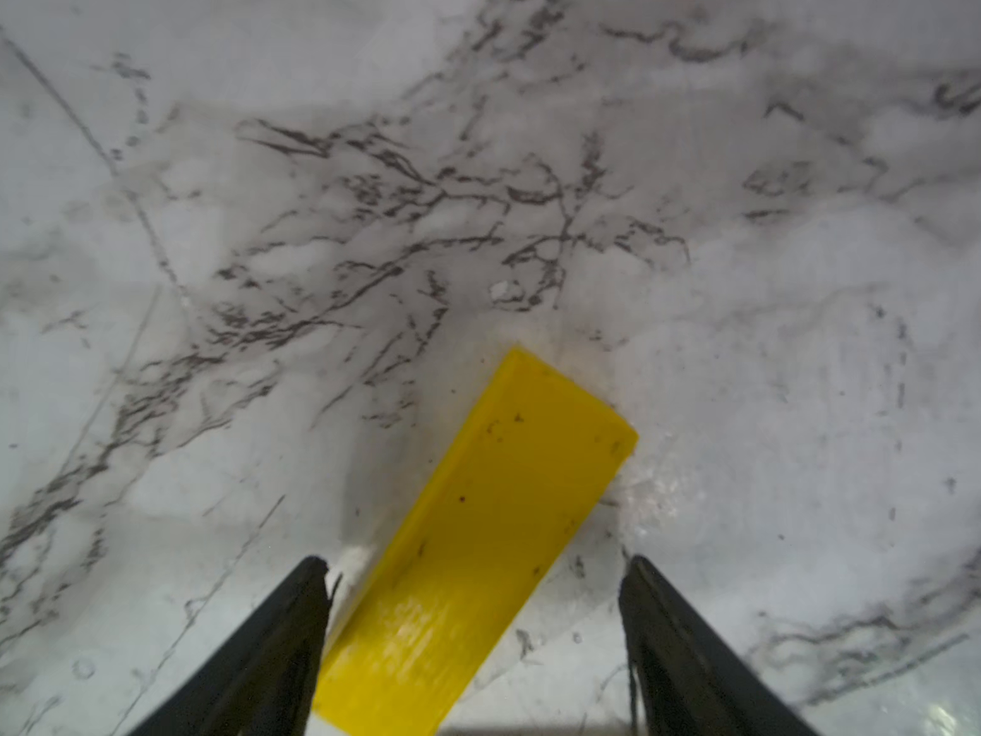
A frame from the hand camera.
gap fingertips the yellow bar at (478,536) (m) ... 0.013
